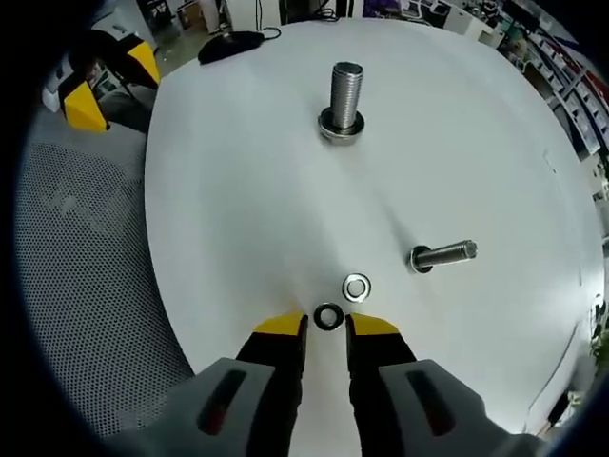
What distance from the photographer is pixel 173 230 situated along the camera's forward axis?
14.0 centimetres

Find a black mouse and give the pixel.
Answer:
[233,40]

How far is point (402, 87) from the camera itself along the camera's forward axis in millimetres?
178

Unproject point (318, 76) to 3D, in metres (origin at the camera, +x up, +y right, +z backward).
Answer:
(0.171, 0.001, -0.180)

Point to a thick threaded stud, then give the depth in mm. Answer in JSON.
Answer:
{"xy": [344, 100], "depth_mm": 113}

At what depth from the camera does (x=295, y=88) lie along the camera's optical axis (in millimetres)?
175

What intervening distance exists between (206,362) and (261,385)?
11.4cm

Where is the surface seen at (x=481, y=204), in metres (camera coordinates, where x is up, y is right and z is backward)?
(0.022, 0.158, -0.143)

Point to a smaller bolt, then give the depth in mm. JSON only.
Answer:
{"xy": [442, 256], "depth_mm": 93}

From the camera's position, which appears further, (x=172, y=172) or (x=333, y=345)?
(x=172, y=172)

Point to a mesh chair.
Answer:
(76, 257)

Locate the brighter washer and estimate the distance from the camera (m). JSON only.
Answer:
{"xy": [357, 287], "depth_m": 0.129}

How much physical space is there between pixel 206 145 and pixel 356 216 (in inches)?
5.96

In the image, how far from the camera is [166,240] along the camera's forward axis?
0.451ft

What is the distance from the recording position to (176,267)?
0.132 m

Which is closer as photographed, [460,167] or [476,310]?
[476,310]

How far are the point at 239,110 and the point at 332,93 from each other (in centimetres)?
11.0

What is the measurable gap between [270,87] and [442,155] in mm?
191

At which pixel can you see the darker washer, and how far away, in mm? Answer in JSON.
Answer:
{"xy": [327, 316], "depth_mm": 125}

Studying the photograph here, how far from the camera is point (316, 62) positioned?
18.9 centimetres

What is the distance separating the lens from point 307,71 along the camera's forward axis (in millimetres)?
183

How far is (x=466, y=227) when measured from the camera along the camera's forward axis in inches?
5.44

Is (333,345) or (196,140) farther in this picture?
(196,140)
